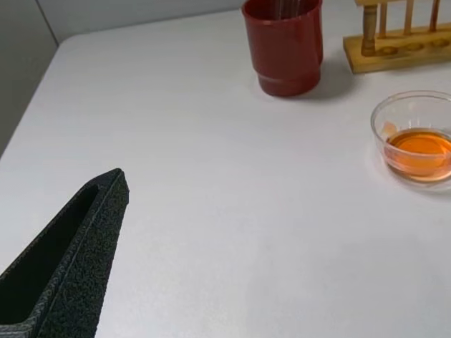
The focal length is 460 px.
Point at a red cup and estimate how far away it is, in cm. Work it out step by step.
Pixel: (284, 40)
Edge pixels: (249, 43), (321, 41)
Size in the image = √((321 − 249)² + (43 − 41)²) = 72 px
Physical size ≈ 7.3 cm
Distance = focal length × physical size / size in the image = 460 × 7.3 / 72 = 46.6 cm
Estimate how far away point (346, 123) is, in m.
0.453
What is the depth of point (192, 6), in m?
0.674
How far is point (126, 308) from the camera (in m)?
0.337
